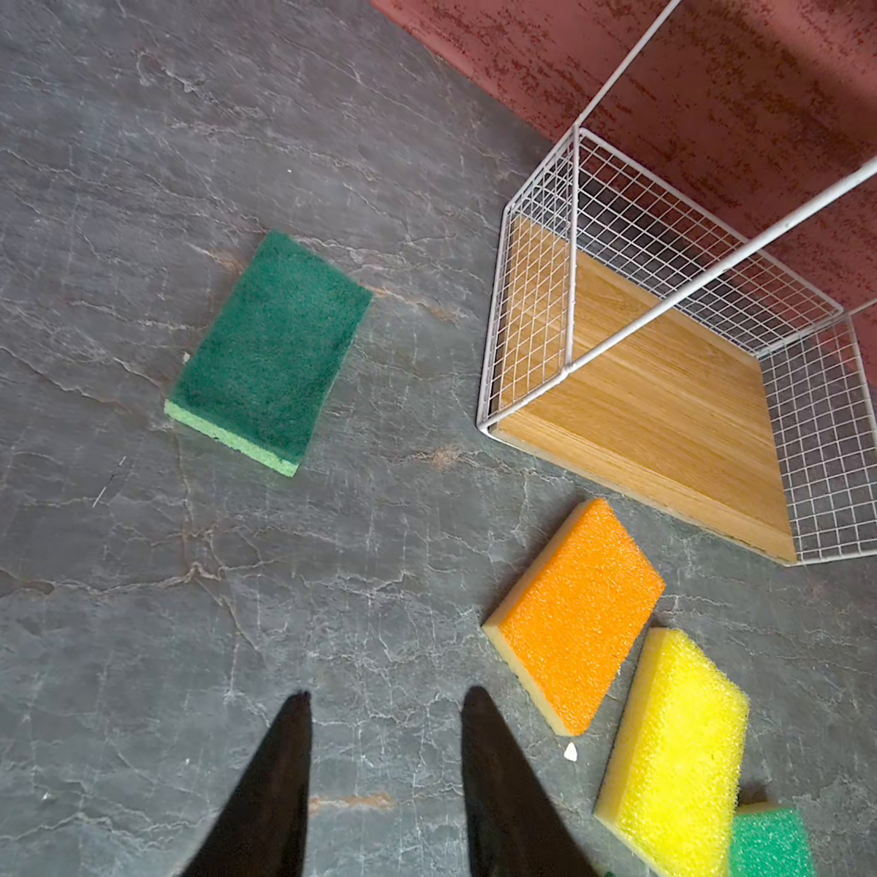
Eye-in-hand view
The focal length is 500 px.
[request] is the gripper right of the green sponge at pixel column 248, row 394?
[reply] Yes
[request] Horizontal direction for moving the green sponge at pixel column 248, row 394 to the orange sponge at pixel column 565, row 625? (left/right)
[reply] right
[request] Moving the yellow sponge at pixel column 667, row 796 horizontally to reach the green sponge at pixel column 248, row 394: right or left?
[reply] left
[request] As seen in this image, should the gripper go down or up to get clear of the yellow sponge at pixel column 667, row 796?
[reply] up
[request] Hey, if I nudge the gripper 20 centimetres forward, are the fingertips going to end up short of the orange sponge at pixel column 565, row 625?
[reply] No
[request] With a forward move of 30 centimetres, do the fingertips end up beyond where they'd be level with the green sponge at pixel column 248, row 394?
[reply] Yes
